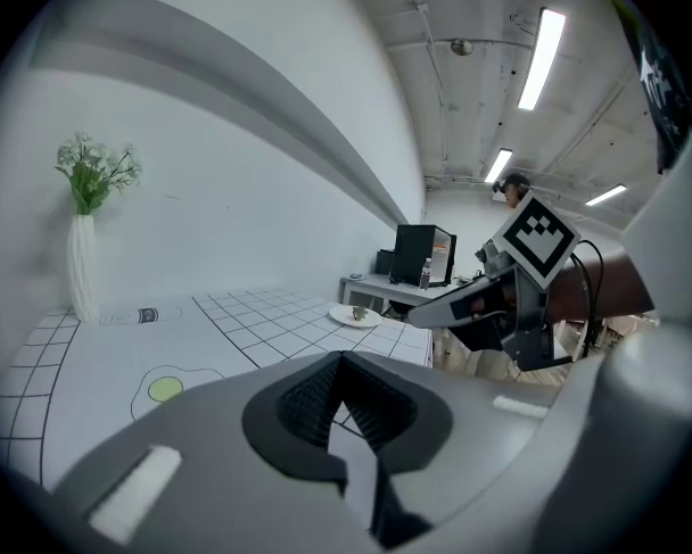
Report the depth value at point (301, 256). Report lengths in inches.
About 31.9 inches.

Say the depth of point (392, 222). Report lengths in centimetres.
About 213.1 centimetres.

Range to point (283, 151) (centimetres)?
About 57.7 centimetres.

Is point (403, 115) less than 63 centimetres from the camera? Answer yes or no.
No.

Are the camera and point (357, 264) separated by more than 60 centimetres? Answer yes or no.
Yes.

